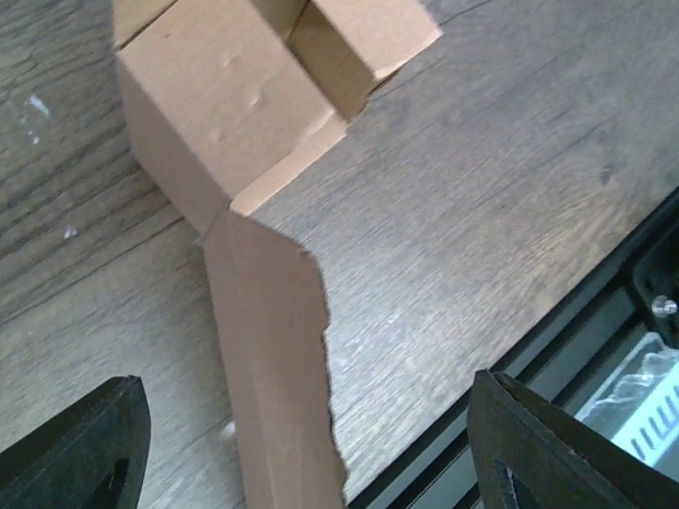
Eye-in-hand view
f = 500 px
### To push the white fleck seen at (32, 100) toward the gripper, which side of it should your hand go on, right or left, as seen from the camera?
Left

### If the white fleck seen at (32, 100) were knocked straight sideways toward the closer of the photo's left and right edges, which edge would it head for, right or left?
Left

